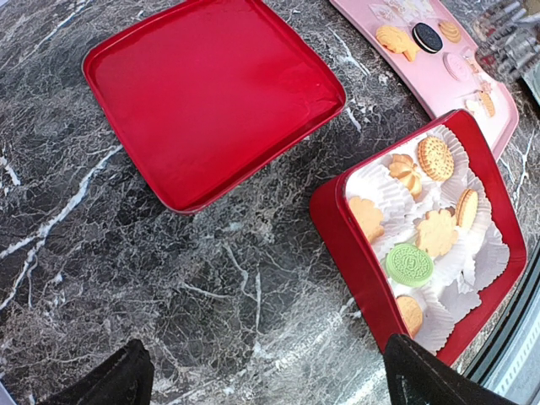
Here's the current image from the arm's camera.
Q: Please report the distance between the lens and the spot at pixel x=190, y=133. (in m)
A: around 0.223 m
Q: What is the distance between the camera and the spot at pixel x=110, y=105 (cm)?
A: around 21.4 cm
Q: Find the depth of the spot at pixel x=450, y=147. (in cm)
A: around 26.1 cm
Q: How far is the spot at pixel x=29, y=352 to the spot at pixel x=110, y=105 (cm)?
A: around 22.5 cm
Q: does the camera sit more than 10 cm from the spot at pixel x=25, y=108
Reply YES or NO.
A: YES
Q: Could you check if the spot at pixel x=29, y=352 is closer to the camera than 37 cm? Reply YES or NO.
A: YES
